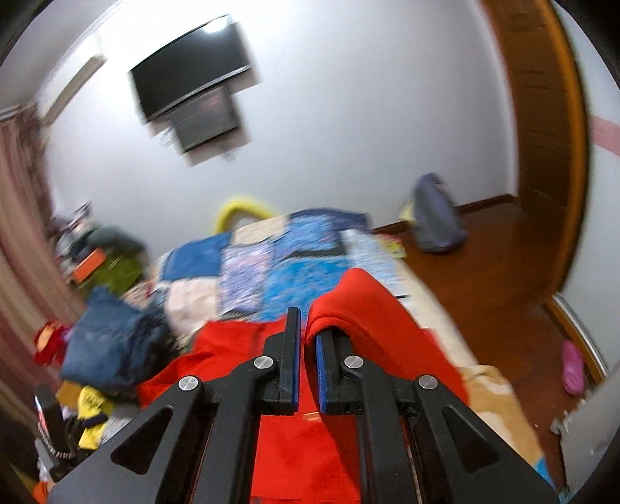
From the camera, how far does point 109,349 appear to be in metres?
0.36

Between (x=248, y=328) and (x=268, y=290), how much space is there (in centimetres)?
13.8

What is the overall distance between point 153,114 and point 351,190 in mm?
1363

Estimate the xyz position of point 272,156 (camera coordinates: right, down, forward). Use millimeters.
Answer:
(-171, -599, 1314)

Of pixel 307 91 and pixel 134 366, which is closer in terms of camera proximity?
pixel 134 366

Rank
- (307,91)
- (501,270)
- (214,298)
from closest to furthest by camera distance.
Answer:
1. (214,298)
2. (501,270)
3. (307,91)

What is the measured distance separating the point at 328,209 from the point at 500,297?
0.92 metres

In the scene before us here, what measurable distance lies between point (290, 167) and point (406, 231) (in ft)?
2.87

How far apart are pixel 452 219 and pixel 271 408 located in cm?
147.5

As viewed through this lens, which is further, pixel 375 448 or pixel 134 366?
pixel 134 366

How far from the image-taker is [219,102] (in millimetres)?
1066

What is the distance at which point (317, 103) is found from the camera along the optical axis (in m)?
1.14

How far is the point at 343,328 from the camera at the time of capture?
0.10 m

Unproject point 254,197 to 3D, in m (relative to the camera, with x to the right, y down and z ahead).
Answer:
(-0.302, -0.380, 1.454)

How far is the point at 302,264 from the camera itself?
0.60 meters

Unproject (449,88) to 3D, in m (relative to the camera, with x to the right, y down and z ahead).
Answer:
(0.948, -1.076, 1.012)

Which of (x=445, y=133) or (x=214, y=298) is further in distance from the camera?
(x=445, y=133)

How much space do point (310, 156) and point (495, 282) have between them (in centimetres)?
125.4

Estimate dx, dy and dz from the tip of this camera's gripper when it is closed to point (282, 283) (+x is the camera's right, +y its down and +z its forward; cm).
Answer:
(-4.8, 3.0, 45.1)

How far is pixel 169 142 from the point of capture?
1.23 meters

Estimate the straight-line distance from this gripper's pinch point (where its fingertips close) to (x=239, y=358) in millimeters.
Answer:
337

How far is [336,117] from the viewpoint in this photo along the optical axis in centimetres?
118.6

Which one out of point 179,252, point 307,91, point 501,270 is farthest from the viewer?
point 307,91

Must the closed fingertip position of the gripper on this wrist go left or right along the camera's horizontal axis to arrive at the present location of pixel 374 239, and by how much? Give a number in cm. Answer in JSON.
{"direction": "right", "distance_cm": 22.2}

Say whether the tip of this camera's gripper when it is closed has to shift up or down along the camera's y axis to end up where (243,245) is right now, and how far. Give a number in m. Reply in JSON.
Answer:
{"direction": "up", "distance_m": 0.077}

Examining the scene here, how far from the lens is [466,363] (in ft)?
0.99

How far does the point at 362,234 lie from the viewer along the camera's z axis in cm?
70.3
